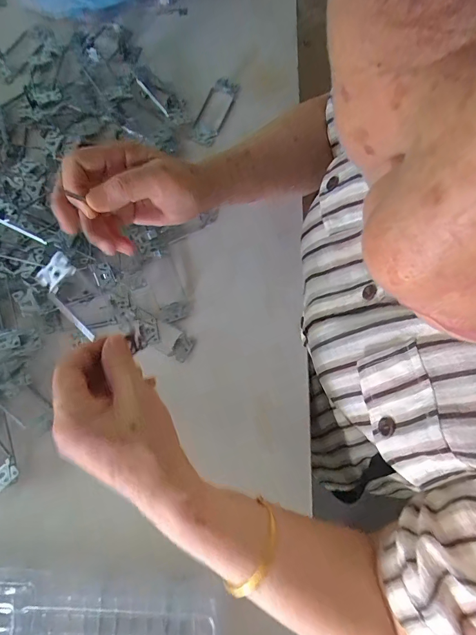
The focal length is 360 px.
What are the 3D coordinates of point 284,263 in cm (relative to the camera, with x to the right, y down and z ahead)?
(5.7, -6.7, 45.2)

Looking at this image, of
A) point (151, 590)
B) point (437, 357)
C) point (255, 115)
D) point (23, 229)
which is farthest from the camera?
point (255, 115)

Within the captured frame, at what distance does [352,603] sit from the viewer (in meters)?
0.276

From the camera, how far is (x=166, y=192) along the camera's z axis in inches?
12.52

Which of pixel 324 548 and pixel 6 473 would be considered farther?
pixel 6 473

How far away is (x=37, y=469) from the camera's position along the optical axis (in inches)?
15.91

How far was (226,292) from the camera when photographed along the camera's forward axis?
0.452m

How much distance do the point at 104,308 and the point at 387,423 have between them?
34.0 centimetres

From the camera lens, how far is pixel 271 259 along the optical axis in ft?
1.502

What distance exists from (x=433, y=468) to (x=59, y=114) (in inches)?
22.84

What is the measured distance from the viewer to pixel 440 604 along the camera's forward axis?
220 millimetres

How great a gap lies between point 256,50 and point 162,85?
0.471 feet

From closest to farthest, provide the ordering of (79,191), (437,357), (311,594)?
(437,357) → (311,594) → (79,191)

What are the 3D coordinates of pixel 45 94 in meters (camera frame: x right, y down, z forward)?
(-0.261, -0.302, 0.493)

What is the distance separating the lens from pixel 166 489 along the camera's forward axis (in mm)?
242

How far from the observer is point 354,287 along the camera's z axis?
30.7cm

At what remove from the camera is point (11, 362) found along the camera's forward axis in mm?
413

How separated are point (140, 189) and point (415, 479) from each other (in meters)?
0.302

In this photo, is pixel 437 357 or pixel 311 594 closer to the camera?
pixel 437 357

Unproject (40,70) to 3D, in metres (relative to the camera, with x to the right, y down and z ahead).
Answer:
(-0.283, -0.354, 0.520)

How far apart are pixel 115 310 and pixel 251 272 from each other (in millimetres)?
174

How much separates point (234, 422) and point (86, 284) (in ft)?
0.795

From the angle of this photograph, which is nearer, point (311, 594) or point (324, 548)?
point (311, 594)
